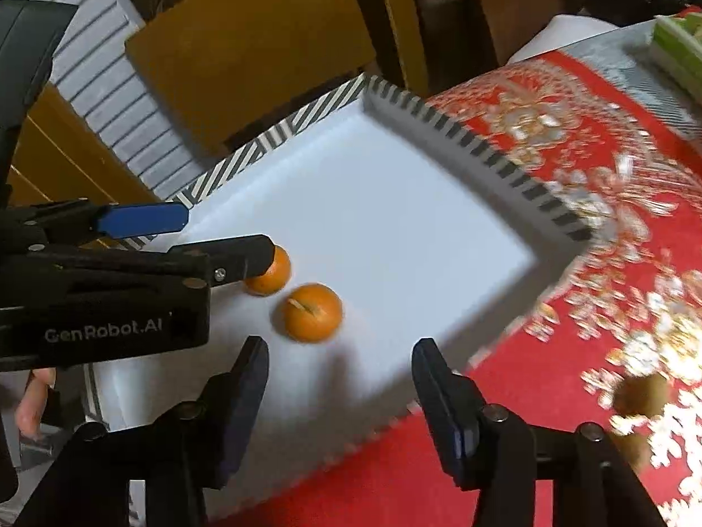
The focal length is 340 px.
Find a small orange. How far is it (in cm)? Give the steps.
Pixel: (311, 310)
Endpoints: (309, 283), (316, 342)
Apparent size = sqrt((316 - 309)^2 + (342 - 283)^2) = 59 px
Physical size ≈ 3.3 cm
Distance from the camera = focal length * physical size / apparent size = 340 * 3.3 / 59 = 19.0 cm
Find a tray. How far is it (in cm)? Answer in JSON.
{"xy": [386, 204], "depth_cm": 23.4}
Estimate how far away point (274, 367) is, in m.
0.198
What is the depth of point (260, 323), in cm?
21.7
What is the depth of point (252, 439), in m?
0.178
